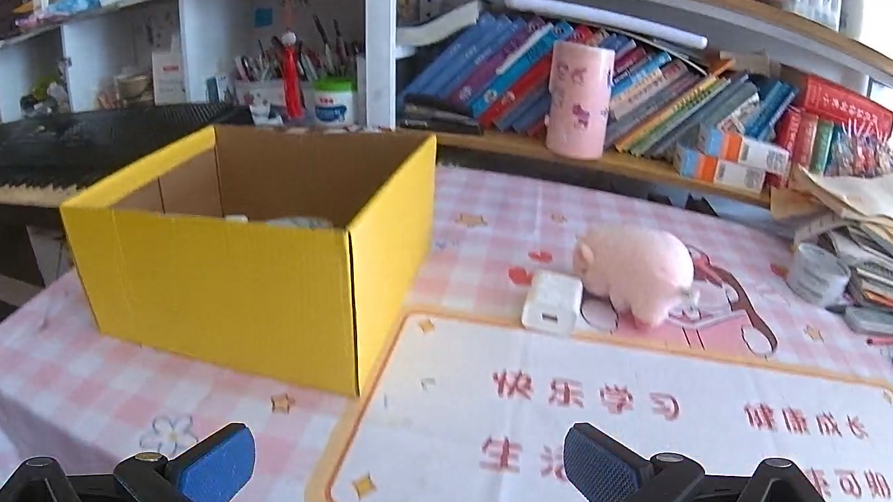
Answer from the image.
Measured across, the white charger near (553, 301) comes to 4 cm.
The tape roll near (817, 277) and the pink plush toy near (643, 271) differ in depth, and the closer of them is the pink plush toy.
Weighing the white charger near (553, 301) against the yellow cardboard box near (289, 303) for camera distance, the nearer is the yellow cardboard box.
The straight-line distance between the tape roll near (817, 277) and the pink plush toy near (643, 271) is 28 cm.
